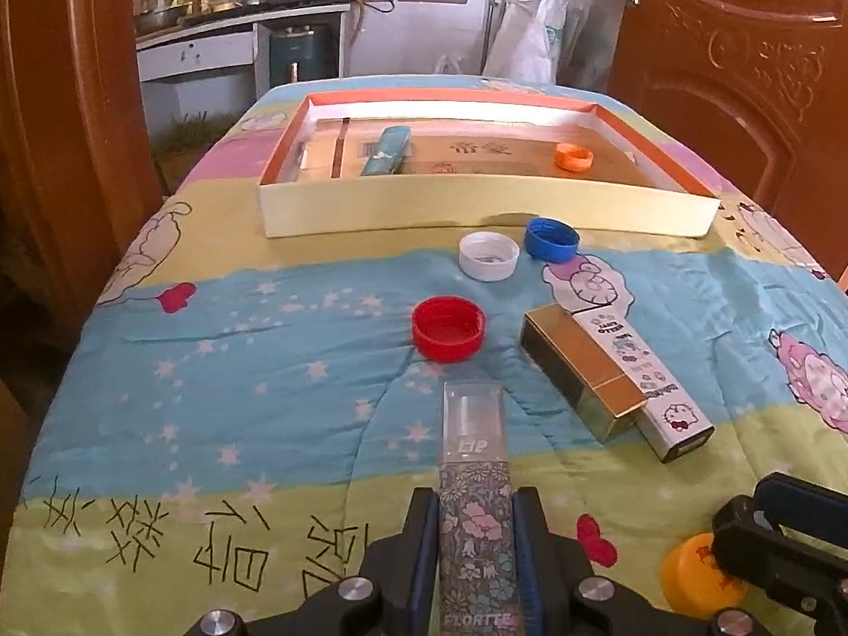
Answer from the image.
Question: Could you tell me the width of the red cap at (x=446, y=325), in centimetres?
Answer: The red cap at (x=446, y=325) has a width of 3.0 centimetres.

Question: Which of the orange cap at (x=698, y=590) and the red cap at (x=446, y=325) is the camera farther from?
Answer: Checking the orange cap at (x=698, y=590) against the red cap at (x=446, y=325), the farther from the camera turns out to be the red cap.

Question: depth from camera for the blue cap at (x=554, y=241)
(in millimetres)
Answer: The distance from the camera to the blue cap at (x=554, y=241) is 252 millimetres.

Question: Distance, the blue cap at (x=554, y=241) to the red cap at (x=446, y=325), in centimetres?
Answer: The direct distance between the blue cap at (x=554, y=241) and the red cap at (x=446, y=325) works out to 10.1 centimetres.

